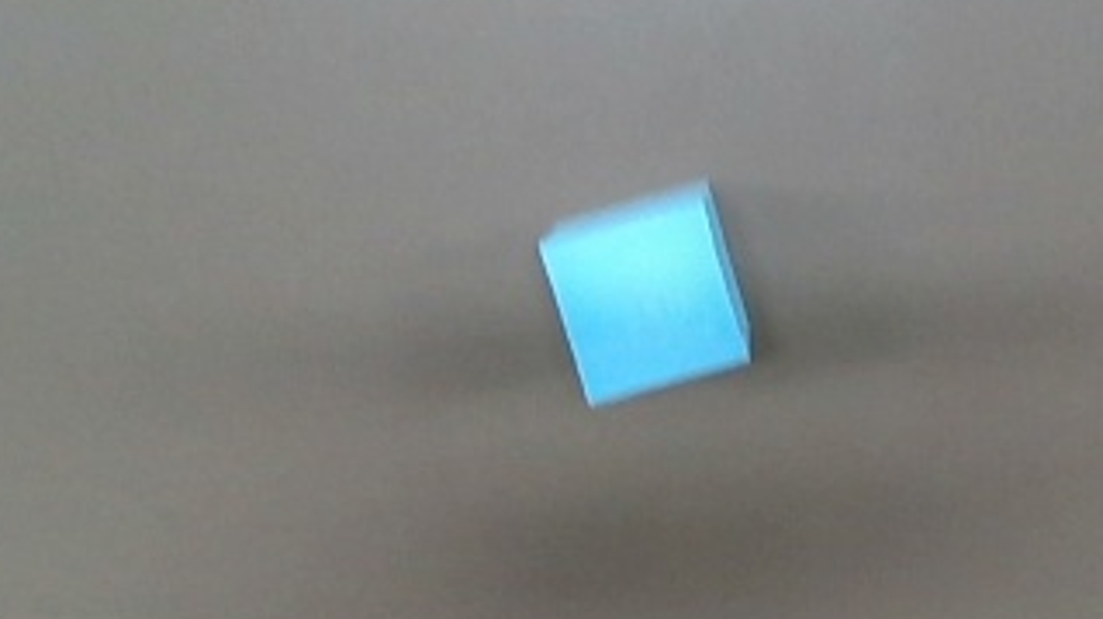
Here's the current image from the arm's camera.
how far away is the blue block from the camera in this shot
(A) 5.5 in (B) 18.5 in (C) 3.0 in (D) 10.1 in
(B) 18.5 in
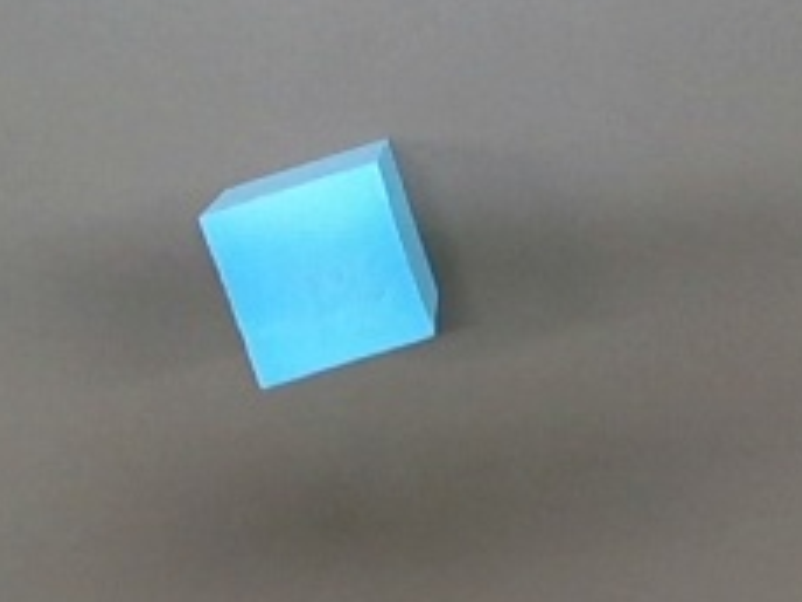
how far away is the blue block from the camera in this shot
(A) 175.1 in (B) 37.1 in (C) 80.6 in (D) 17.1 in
(D) 17.1 in
